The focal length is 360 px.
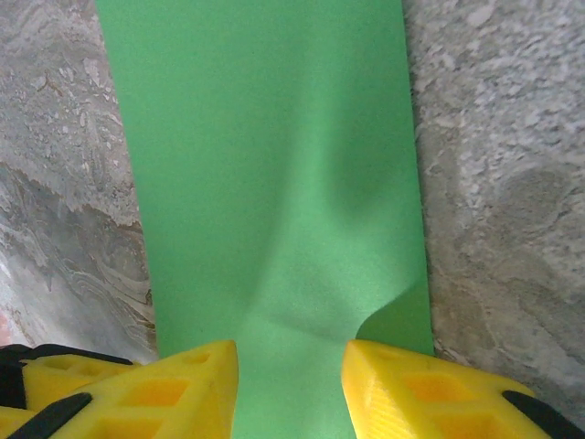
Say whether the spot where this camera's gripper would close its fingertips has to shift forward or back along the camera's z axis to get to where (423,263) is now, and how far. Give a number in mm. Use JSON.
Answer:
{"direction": "back", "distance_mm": 18}

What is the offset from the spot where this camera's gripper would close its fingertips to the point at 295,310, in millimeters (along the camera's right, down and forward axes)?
(-1, -10, 6)

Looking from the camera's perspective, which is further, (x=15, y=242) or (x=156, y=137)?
(x=15, y=242)

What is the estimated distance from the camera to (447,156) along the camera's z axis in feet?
0.22

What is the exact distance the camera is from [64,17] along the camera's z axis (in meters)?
0.13

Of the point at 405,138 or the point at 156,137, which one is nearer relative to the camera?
the point at 405,138

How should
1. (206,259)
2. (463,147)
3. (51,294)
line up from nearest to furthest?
(463,147) → (206,259) → (51,294)

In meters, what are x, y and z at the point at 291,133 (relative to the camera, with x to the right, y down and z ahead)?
(-0.001, -0.021, 0.086)

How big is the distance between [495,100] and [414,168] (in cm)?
1.8

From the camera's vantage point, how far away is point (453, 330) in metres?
0.07

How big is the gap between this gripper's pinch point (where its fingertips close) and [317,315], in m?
0.01

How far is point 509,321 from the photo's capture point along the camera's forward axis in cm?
6.9

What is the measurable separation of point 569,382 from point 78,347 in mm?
223

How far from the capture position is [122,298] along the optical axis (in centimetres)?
15.5

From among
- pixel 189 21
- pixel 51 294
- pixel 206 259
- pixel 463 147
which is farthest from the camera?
pixel 51 294

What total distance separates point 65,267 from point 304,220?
153 mm

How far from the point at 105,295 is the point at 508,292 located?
6.34 inches

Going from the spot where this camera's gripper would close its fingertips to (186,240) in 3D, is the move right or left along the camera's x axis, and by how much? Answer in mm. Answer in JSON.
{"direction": "left", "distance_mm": 36}

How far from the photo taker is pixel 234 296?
112mm

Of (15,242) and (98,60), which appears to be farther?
(15,242)

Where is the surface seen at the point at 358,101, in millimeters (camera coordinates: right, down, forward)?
(14, -25, 74)

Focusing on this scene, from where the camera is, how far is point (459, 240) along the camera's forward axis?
0.230 ft

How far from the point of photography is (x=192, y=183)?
4.32 inches

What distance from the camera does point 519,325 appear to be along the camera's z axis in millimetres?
68

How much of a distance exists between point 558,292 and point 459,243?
1.8 cm

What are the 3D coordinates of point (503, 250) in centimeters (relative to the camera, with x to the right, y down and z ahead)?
(3.9, 0.6, 6.6)

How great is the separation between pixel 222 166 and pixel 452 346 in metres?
0.07
